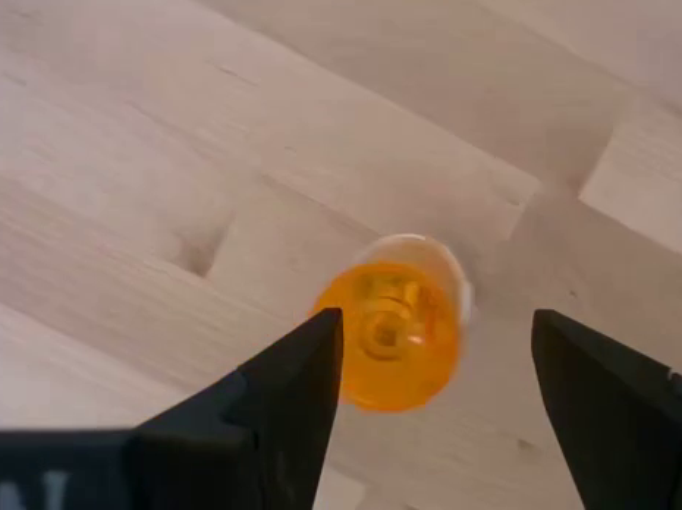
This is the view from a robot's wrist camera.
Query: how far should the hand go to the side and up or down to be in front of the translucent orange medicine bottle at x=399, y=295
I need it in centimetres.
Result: 1 to the left and 0 up
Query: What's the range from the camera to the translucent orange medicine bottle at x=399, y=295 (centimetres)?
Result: 12
